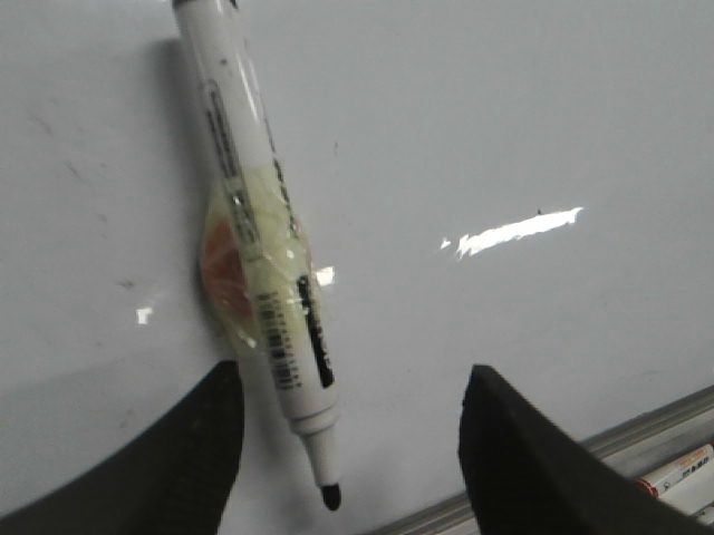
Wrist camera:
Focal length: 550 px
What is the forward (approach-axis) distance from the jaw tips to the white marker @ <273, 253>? 3 cm
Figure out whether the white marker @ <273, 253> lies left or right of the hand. Left
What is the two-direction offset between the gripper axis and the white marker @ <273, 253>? Left: 2 cm, up: 2 cm
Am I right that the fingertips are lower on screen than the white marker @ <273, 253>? Yes
